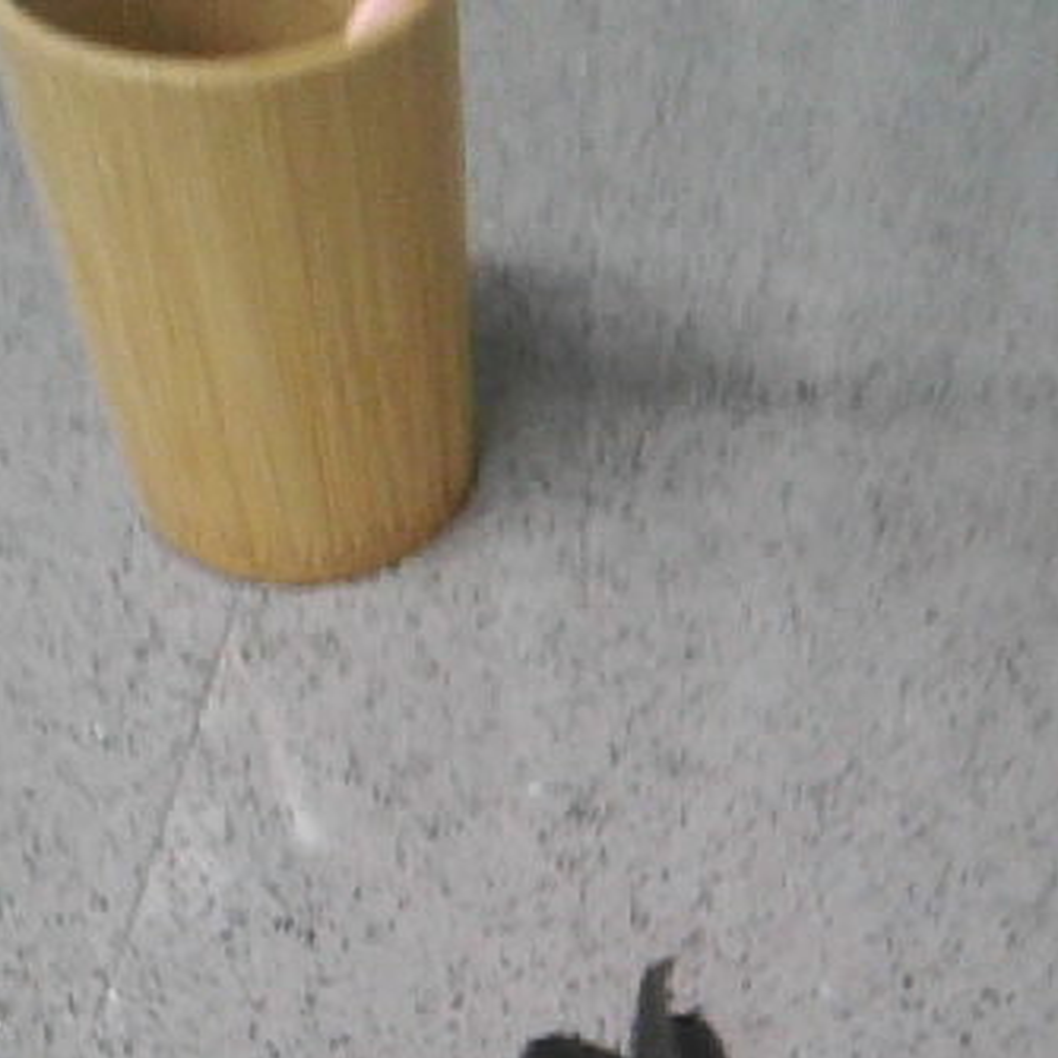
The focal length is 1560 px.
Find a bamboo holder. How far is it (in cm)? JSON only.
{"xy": [248, 172], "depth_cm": 26.0}
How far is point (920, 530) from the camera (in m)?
0.364
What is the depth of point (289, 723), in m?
0.331
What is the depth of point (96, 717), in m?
0.330
